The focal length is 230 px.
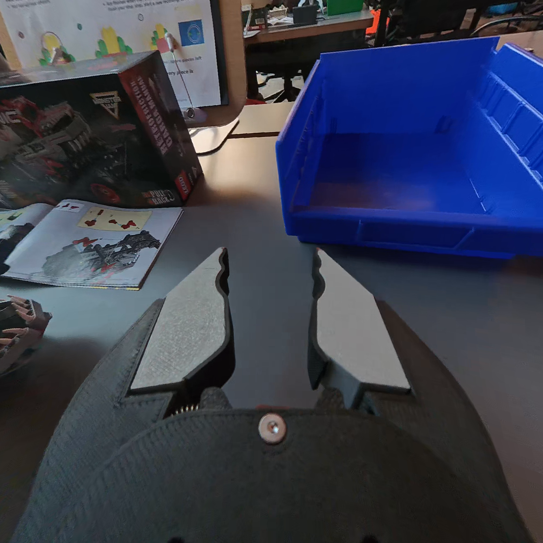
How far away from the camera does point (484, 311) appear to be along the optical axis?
17.6 centimetres

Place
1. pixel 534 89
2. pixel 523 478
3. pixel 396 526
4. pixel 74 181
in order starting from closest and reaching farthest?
pixel 396 526 → pixel 523 478 → pixel 534 89 → pixel 74 181

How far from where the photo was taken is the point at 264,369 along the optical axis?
168mm

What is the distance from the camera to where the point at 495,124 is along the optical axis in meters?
0.246

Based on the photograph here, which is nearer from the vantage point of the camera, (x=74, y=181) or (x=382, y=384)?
(x=382, y=384)

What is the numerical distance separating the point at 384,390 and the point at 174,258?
0.236m

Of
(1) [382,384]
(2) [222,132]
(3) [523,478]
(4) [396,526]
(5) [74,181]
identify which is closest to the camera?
(4) [396,526]

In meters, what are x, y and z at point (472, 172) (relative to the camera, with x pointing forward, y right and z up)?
(0.270, 0.239, 0.118)

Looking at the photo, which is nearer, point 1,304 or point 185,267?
point 1,304

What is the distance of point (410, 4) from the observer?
3.682 ft

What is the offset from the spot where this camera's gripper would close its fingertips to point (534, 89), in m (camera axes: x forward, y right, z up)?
(0.053, 0.238, 0.151)

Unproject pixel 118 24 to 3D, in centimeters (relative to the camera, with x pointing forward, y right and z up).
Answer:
(29.6, -20.0, 32.2)

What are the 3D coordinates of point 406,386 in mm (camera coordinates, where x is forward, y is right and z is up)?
(62, 37, -31)

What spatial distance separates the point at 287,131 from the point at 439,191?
0.205 m

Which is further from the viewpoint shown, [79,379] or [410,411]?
[79,379]

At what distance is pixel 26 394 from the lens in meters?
0.176

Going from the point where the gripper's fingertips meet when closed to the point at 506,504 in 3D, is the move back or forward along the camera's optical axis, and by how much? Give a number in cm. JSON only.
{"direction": "back", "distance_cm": 11.0}

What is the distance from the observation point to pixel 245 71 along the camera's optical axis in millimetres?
306

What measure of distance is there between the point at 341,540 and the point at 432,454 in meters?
0.024

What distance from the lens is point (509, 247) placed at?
0.171m

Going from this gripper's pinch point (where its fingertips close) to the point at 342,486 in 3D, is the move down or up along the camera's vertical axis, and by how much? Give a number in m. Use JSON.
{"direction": "down", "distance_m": 0.053}

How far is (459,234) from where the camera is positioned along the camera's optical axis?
172 millimetres

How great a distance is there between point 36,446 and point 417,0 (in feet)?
6.323

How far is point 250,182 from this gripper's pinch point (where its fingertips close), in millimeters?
210

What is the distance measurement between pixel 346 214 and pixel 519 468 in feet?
0.591

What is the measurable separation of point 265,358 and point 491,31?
3.530 m

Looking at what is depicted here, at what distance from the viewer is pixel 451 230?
17.1cm
